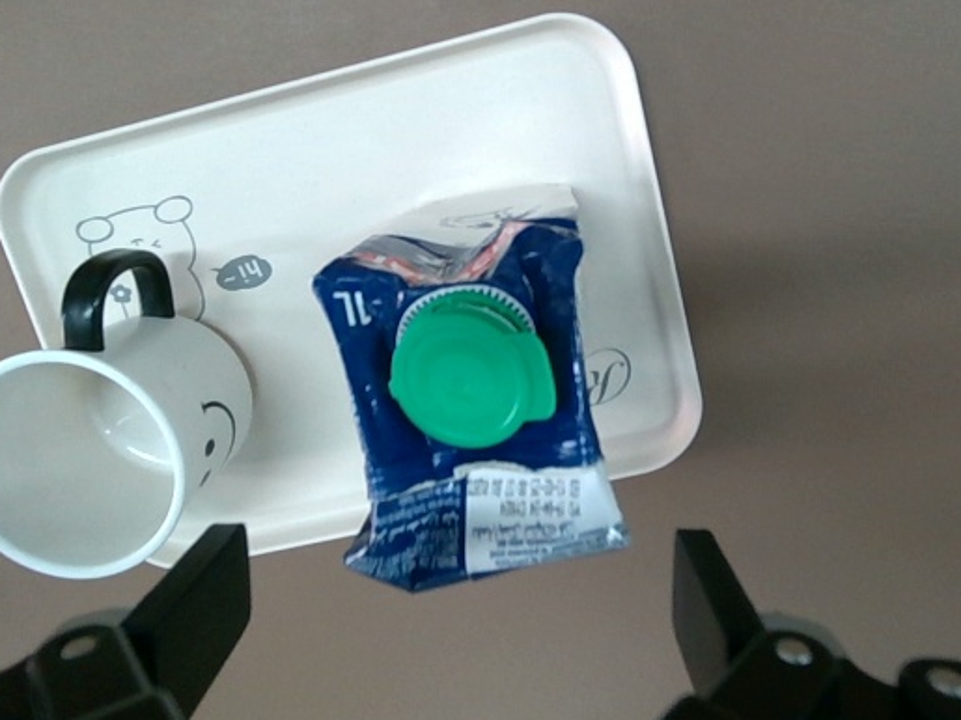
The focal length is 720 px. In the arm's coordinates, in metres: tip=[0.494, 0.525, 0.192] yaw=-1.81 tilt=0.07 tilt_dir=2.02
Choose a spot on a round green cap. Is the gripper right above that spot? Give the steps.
Round green cap: at (471, 373)
Going straight down, the gripper lands at: (468, 547)
Error right in the picture ≈ 0.003 m
Error up in the picture ≈ 0.043 m
Picture right, in the arm's axes = (cos(yaw), sin(yaw)) = (cos(-1.81), sin(-1.81)) = (-0.237, -0.972)
Picture up, in the arm's axes = (-sin(yaw), cos(yaw)) = (0.972, -0.237)
Move = error right × picture right + error up × picture up = 0.003 × (-0.237, -0.972) + 0.043 × (0.972, -0.237) = (0.041, -0.013) m
Goal = tip + move = (0.494, 0.525) + (0.041, -0.013) = (0.535, 0.512) m
Length of the move = √(0.041² + (-0.013)²) = 0.043 m
Lined up (within 0.02 m)? 0.043 ≥ 0.02, so no
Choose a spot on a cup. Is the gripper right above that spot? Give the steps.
Cup: at (83, 444)
Going straight down, the gripper lands at: (468, 547)
Error right in the picture ≈ -0.207 m
Error up in the picture ≈ -0.044 m (measured parallel to the ground, though from here the point appears above the landing spot)
Picture right, in the arm's axes = (cos(yaw), sin(yaw)) = (cos(-1.81), sin(-1.81)) = (-0.237, -0.972)
Picture up, in the arm's axes = (-sin(yaw), cos(yaw)) = (0.972, -0.237)
Move = error right × picture right + error up × picture up = -0.207 × (-0.237, -0.972) + (-0.044) × (0.972, -0.237) = (0.006, 0.212) m
Goal = tip + move = (0.494, 0.525) + (0.006, 0.212) = (0.500, 0.737) m
Length of the move = √(0.006² + 0.212²) = 0.212 m
Lined up (within 0.02 m)? 0.212 ≥ 0.02, so no
